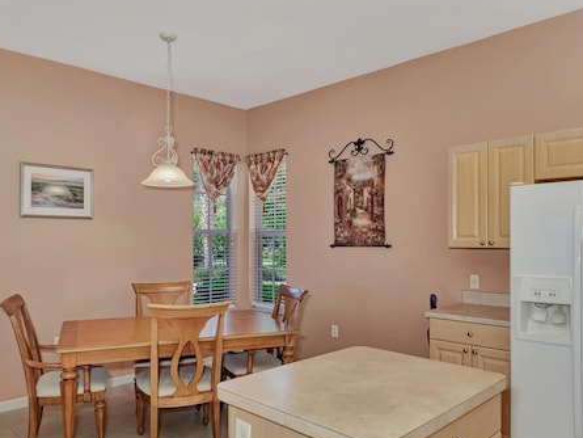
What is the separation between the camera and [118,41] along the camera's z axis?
144 inches

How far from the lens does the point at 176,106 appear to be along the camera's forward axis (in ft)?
16.1

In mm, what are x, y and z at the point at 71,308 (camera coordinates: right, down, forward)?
(-1940, 792, 4102)

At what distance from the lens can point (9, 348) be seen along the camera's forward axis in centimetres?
375

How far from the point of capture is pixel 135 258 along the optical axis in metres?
4.55

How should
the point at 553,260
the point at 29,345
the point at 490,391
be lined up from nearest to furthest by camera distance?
the point at 490,391 < the point at 553,260 < the point at 29,345

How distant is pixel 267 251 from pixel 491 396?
3.95 m

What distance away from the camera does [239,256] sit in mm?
5486

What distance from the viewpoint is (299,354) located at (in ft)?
16.1

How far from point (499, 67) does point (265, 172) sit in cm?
253

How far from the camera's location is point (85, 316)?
13.7 ft

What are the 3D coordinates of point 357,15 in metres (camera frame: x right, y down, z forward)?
(0.44, -1.38, 3.29)

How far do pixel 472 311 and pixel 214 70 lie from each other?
2.94m

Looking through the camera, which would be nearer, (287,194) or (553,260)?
(553,260)

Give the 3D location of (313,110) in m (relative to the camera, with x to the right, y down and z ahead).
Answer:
(0.22, -1.09, 4.89)

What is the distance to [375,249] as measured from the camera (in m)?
4.33

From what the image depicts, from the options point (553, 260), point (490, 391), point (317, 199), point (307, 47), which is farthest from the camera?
point (317, 199)

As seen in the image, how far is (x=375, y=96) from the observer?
4385mm

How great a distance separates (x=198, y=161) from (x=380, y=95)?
1.98 metres

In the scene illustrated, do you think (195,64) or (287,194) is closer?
(195,64)

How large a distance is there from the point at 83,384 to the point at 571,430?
289cm

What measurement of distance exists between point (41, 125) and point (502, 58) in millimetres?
3716
